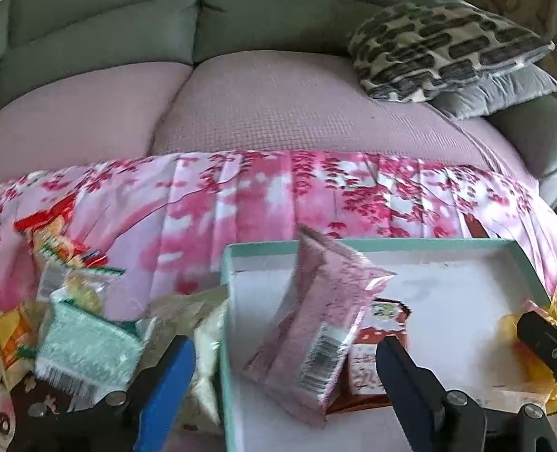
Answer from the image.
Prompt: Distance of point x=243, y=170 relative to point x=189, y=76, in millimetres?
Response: 566 millimetres

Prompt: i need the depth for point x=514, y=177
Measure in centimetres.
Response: 42.8 centimetres

